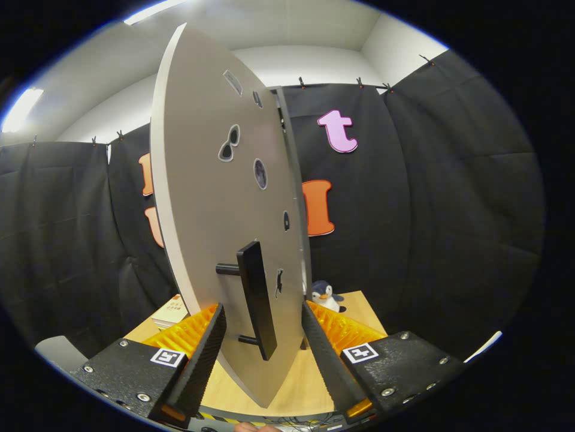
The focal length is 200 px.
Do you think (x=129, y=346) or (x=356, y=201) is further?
(x=356, y=201)

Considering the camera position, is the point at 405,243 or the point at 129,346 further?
the point at 405,243

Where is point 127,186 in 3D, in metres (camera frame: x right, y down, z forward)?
(-0.994, -0.233, 0.921)

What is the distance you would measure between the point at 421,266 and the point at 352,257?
0.423 metres

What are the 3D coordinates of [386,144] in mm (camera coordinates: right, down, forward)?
(510, -409, 844)

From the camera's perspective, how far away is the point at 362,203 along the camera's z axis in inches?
35.40

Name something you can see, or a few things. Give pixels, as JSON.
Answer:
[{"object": "black handle", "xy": [255, 298]}, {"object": "pale cabinet door", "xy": [223, 210]}]

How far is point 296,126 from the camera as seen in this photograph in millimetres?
859

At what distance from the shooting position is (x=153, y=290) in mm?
983

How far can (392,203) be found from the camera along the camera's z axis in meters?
0.880

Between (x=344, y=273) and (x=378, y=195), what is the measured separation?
47.8cm

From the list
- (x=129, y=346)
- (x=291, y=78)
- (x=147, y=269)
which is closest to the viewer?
(x=129, y=346)

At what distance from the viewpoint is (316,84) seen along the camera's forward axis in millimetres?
806

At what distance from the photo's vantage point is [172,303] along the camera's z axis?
71.1 centimetres

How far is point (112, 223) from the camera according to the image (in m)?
0.880

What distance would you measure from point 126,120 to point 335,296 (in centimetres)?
190.3

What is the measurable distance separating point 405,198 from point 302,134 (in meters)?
0.625

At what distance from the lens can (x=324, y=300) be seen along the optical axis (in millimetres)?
674
